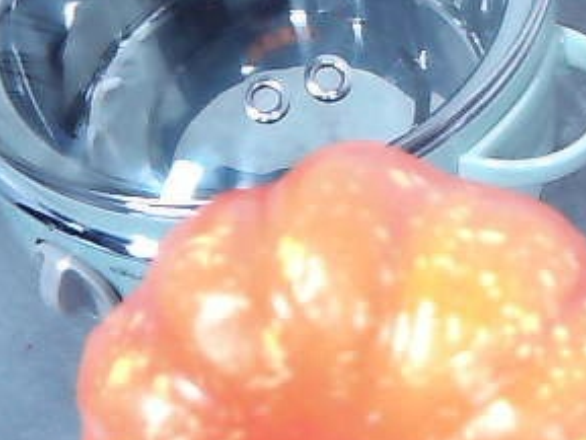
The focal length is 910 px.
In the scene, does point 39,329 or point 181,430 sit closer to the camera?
point 181,430

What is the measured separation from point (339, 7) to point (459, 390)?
0.404 metres

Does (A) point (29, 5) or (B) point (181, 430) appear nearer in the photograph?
(B) point (181, 430)

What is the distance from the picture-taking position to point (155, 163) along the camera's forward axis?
468mm

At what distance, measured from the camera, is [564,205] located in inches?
17.52

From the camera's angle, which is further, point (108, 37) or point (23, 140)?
point (108, 37)

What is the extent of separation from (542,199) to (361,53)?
4.88 inches

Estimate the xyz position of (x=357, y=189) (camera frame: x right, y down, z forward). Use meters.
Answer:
(0.008, -0.004, 0.112)

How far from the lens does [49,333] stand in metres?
0.454

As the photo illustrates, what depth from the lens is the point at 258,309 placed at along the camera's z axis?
10.5cm

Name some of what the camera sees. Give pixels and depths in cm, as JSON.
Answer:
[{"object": "orange pumpkin", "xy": [390, 404], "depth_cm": 10.2}, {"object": "pot", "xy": [544, 118], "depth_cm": 34.9}]

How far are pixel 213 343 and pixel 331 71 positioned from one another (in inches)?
15.79

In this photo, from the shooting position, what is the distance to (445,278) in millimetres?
104

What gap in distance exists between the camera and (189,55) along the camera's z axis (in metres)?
0.492

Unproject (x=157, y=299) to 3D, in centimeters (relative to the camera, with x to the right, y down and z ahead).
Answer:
(-1.6, 1.0, 11.3)

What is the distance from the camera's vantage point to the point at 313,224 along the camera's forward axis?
4.25 inches

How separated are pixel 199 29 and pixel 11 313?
0.173 m

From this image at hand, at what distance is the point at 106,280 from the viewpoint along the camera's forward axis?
34.7 cm
